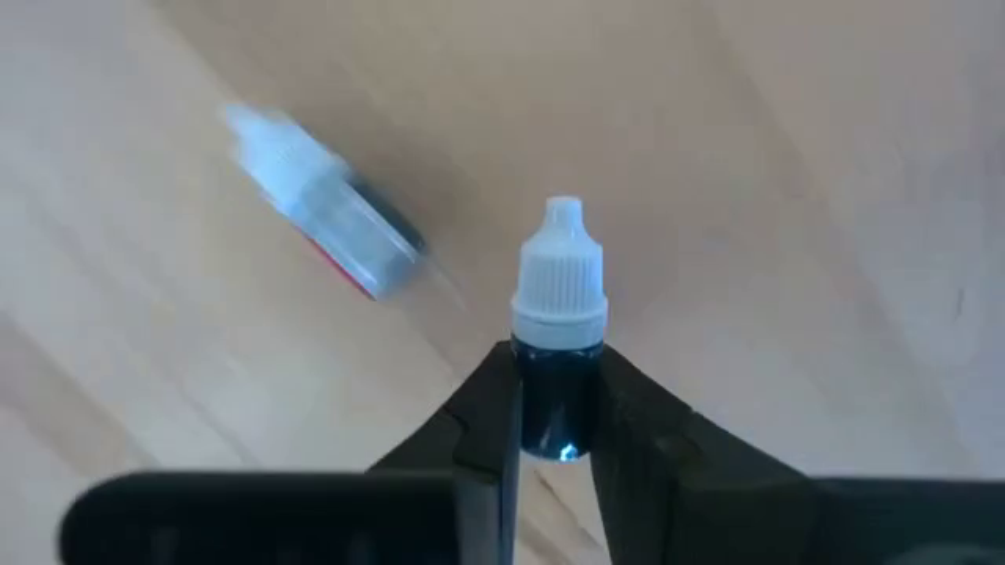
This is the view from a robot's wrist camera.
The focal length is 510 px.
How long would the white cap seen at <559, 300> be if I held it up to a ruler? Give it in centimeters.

2.7 cm

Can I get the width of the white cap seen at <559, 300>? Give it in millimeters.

14 mm

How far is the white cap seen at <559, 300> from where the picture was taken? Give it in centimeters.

8.6 cm

